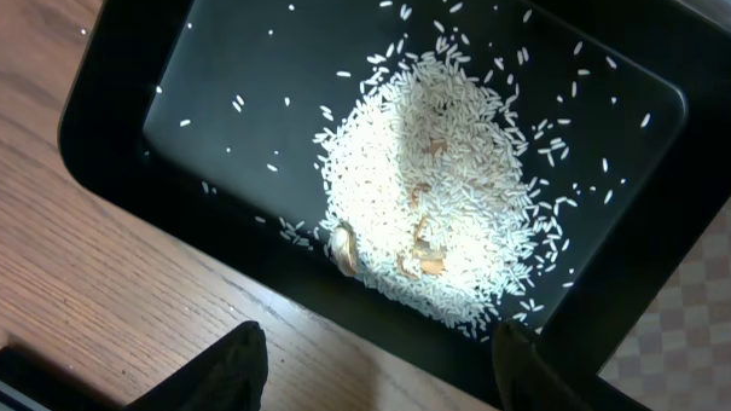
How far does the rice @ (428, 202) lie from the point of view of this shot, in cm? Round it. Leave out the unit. 20
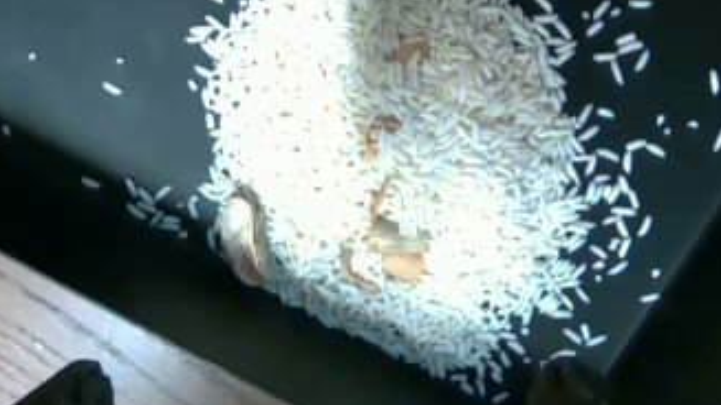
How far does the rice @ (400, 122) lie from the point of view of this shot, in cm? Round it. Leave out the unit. 21
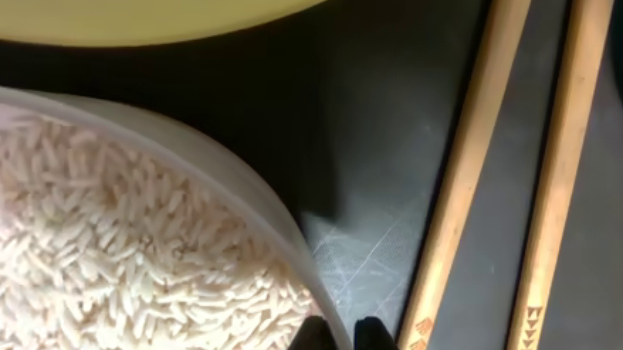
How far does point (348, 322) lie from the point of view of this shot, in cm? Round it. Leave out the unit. 13
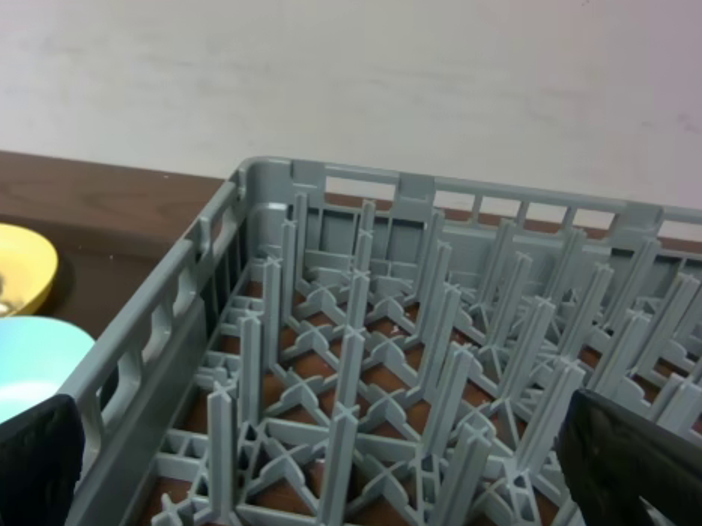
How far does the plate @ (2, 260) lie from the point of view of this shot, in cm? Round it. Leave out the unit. 39
